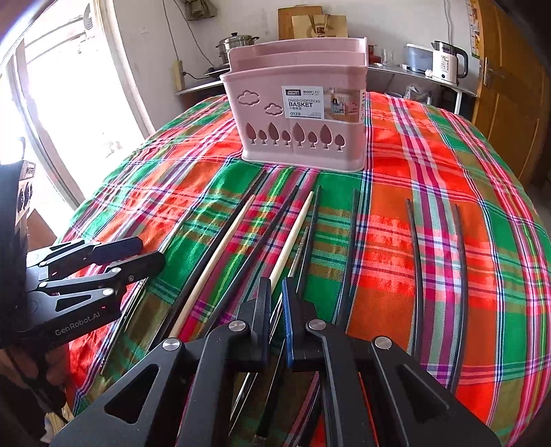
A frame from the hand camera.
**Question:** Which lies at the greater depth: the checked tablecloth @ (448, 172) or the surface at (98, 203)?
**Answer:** the surface at (98, 203)

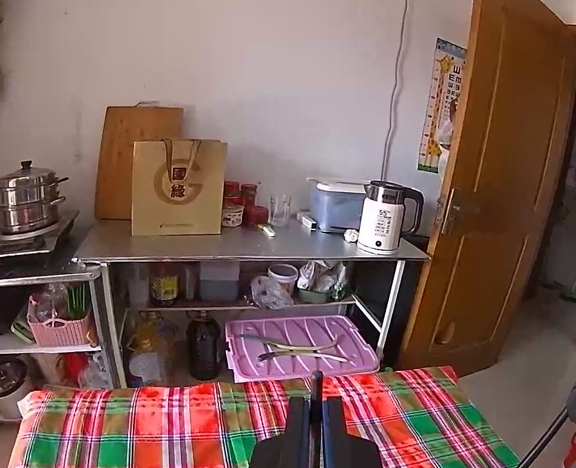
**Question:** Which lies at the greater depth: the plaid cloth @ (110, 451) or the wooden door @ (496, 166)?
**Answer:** the wooden door

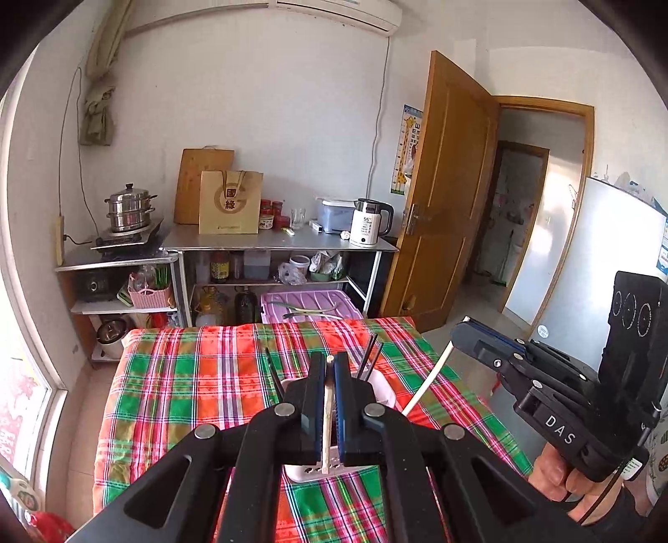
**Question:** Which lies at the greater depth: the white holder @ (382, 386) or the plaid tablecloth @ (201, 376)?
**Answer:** the plaid tablecloth

